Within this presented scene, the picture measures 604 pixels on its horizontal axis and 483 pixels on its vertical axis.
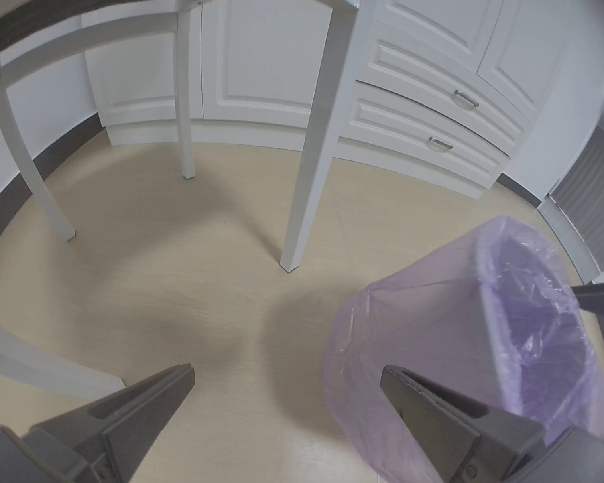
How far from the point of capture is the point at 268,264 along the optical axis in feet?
1.203

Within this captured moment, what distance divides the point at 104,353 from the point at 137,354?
5.8 cm

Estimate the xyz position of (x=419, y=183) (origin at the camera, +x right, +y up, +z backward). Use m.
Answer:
(0.460, 0.233, -0.758)

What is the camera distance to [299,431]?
200mm

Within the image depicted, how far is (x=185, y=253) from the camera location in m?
0.344

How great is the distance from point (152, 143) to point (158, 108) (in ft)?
0.459

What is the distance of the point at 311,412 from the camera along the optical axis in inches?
8.64

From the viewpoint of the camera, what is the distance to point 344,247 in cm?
43.4

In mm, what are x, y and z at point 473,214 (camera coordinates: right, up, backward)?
(709, 129, -732)

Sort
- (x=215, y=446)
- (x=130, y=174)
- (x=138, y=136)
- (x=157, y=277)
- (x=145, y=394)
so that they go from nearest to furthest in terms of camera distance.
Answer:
(x=145, y=394)
(x=215, y=446)
(x=157, y=277)
(x=130, y=174)
(x=138, y=136)

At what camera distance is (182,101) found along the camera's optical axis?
35.2 centimetres

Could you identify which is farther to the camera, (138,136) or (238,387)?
(138,136)

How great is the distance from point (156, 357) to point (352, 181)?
0.644 meters

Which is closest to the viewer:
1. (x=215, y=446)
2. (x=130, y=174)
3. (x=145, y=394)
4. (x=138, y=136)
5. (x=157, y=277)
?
(x=145, y=394)

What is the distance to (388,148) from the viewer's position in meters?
0.686

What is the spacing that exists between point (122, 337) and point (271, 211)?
1.228 feet

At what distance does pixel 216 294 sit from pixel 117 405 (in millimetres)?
281

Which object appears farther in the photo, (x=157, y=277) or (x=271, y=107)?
(x=271, y=107)

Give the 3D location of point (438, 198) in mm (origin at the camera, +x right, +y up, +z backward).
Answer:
(518, 174, -721)

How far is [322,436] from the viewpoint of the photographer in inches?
7.86

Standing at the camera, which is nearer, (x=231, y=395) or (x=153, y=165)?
(x=231, y=395)

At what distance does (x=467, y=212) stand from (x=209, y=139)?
1.005 m

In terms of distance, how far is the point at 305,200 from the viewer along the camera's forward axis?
253 millimetres
